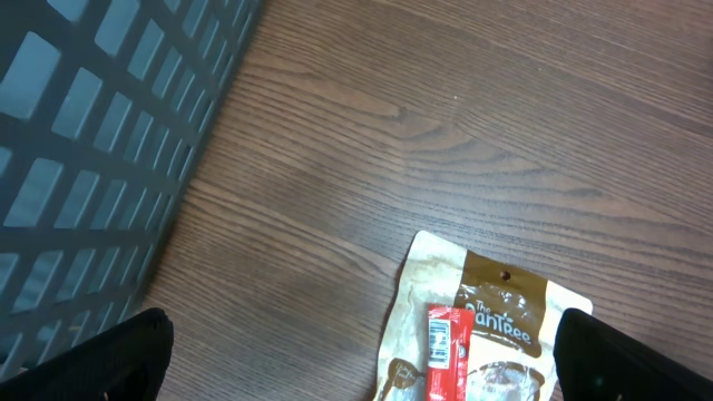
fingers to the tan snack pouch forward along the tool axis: 14.5cm
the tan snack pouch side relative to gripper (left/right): Right
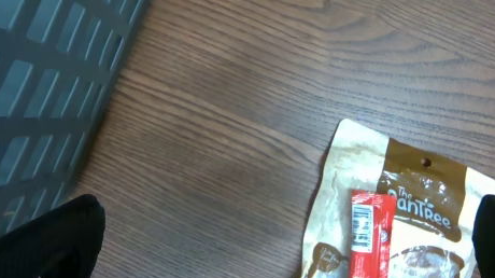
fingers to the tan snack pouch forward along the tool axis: 14.5cm
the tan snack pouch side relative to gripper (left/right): Right
